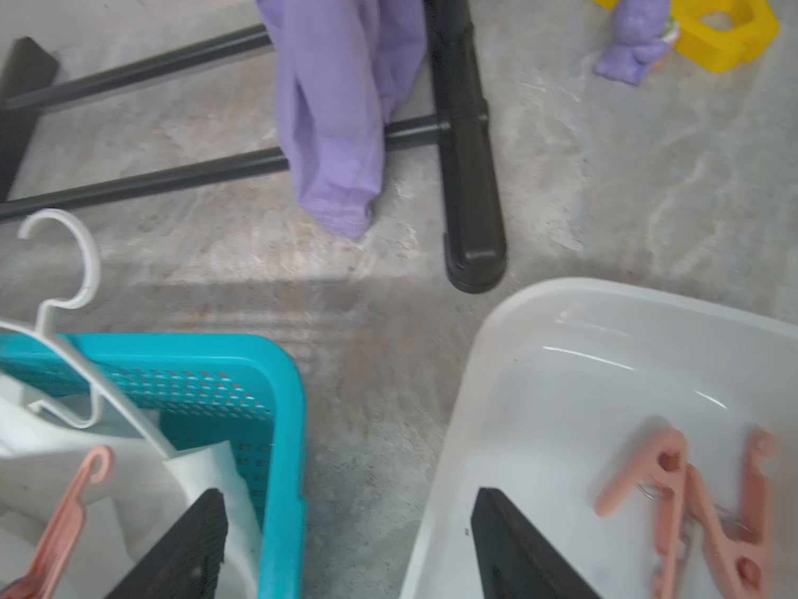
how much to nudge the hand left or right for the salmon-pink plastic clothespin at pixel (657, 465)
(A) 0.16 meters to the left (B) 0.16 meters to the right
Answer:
(B) 0.16 meters to the right
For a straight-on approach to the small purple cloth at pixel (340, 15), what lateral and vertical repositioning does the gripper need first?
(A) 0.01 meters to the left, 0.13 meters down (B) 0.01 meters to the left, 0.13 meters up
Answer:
(B) 0.01 meters to the left, 0.13 meters up
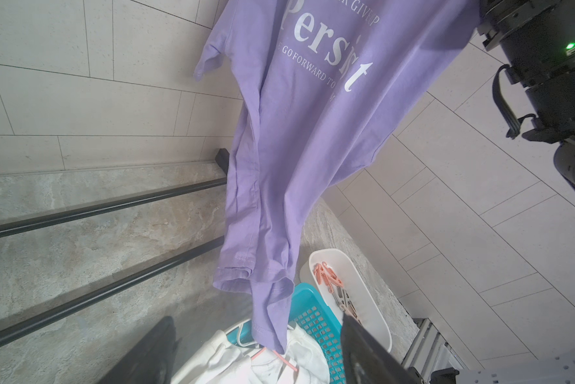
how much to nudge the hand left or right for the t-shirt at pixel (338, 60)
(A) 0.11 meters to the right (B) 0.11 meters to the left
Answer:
(A) 0.11 meters to the right
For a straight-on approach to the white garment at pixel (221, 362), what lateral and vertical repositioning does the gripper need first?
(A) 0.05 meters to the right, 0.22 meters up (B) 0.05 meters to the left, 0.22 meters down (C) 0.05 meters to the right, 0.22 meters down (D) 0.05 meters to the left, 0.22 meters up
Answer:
(B) 0.05 meters to the left, 0.22 meters down
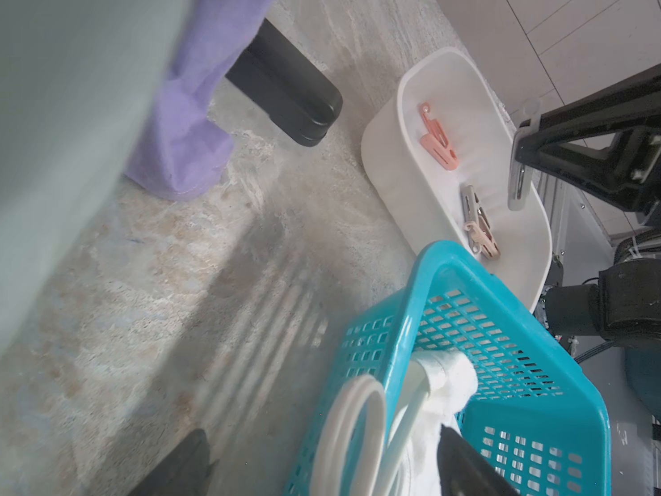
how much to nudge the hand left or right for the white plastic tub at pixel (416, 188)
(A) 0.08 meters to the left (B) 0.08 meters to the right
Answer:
(B) 0.08 meters to the right
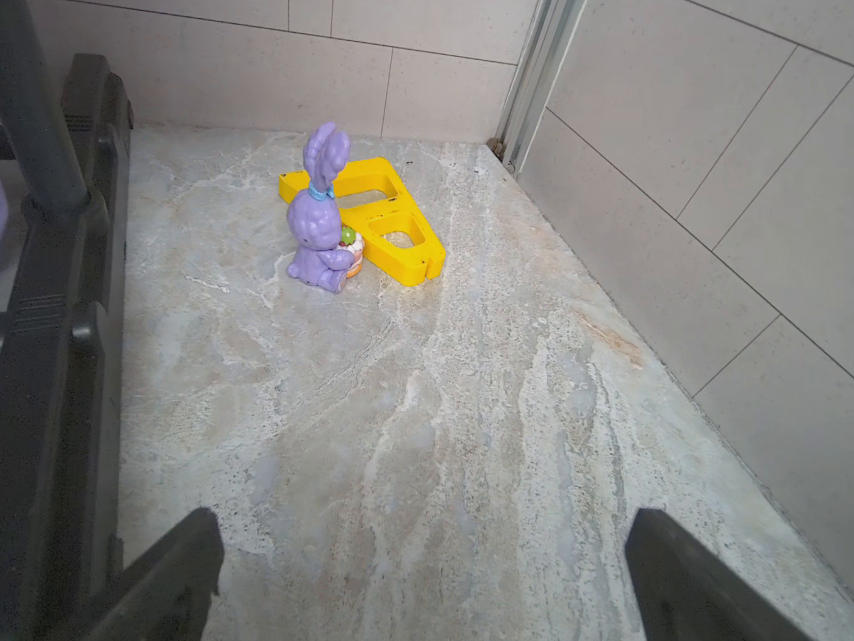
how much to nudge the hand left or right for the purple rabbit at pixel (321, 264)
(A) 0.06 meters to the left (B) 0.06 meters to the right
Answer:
(A) 0.06 meters to the left
